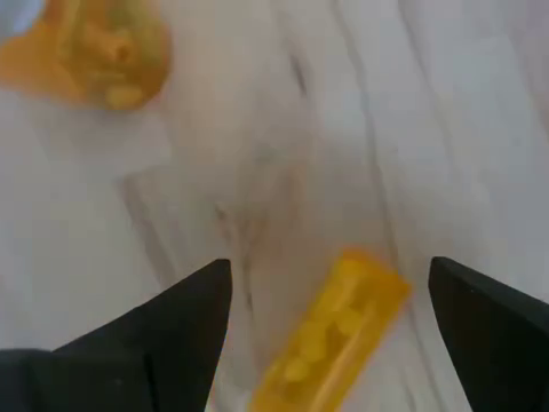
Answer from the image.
Estimate depth: the orange vial seen at 331,321. I need it in centimeters.
Answer: 10.8 centimeters
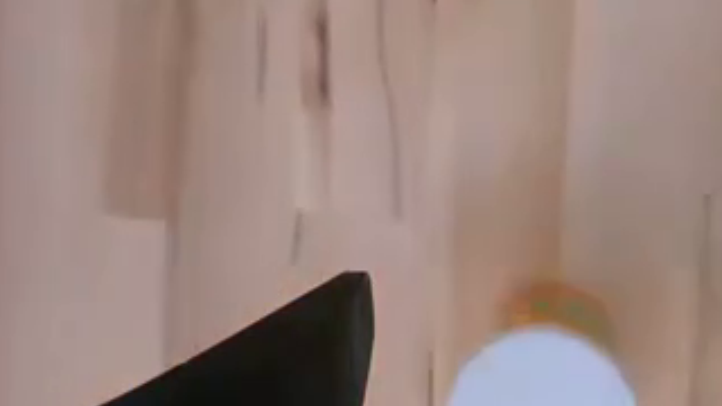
Estimate depth: the spot at pixel 93,256. I need it in centimeters.
Answer: 26.9 centimeters
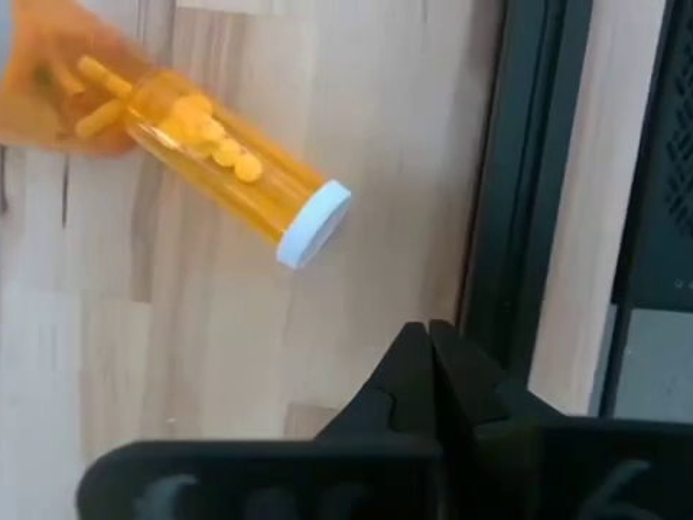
Estimate depth: the black frame rail seen at 514,172. I need it in centimeters.
Answer: 12.4 centimeters
